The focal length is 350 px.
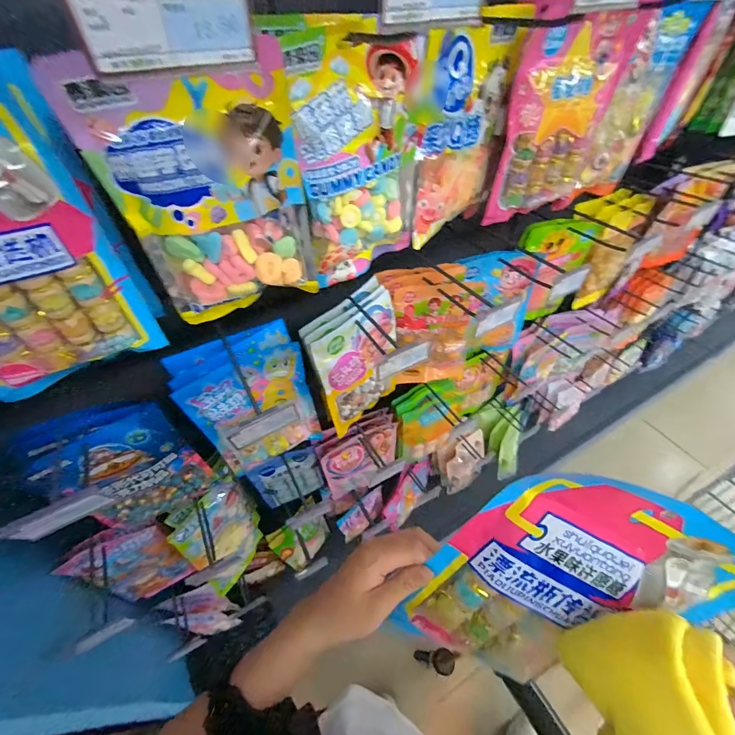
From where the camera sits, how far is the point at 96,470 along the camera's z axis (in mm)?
435

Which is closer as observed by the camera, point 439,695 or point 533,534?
point 533,534

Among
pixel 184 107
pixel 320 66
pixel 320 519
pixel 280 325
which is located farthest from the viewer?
pixel 320 519

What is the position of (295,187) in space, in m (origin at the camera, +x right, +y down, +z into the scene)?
(-0.070, -0.176, 0.343)

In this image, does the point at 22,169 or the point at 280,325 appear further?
the point at 280,325

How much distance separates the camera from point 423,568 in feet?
0.945

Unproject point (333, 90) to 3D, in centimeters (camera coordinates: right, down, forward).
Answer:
(-3.1, -25.4, 32.1)

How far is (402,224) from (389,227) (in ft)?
0.086

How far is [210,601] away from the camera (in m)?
0.865

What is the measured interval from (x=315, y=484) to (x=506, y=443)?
0.590 meters

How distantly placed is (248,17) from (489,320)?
0.405m

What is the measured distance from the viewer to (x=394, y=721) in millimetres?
433

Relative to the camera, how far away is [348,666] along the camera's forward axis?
1.144m

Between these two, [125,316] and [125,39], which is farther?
[125,316]

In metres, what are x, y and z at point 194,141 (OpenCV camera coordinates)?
(-0.143, -0.187, 0.290)

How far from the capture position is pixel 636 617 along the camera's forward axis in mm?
216

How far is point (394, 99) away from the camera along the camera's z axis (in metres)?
0.356

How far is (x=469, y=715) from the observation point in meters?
1.008

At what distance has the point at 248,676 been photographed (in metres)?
0.291

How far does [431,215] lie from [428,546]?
0.412 metres

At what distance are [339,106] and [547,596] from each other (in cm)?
44.4

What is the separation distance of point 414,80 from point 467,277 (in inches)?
14.19

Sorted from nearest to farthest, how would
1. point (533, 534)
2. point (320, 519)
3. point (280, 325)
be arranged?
point (533, 534) → point (280, 325) → point (320, 519)
